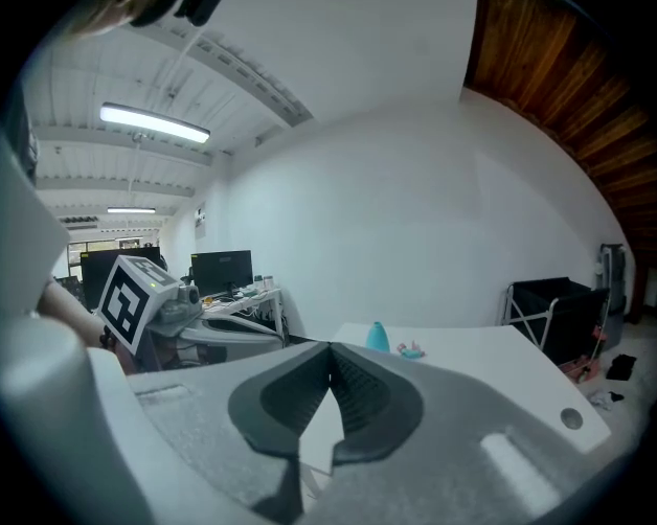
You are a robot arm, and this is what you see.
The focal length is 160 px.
Input: Depth to the spot at pixel column 295, row 331, please. Give it in m. Roughly is fine. Just the number.
Output: 1.8
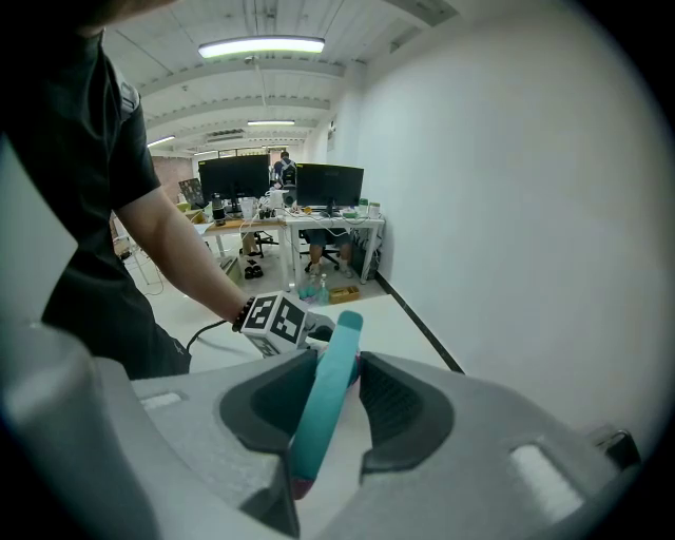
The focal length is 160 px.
Input: Depth to the spot at pixel column 409, row 291, please. Give it in m. Roughly is fine. Just the number.
Output: 1.4
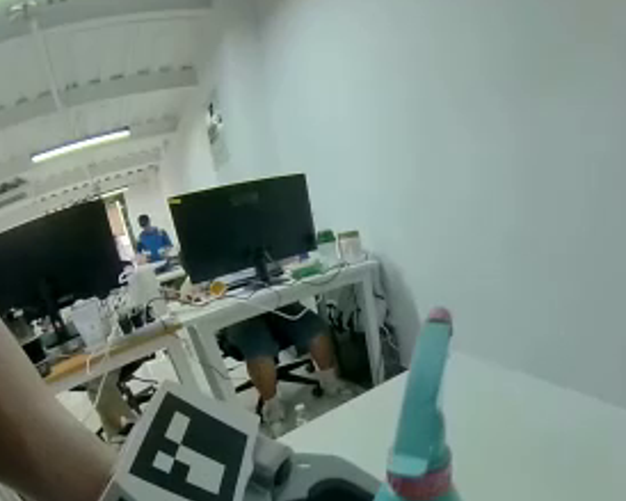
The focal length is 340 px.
Input: Depth to the spot at pixel column 485, row 239, please. Give it in m. Roughly is fine. Just the number.
Output: 1.2
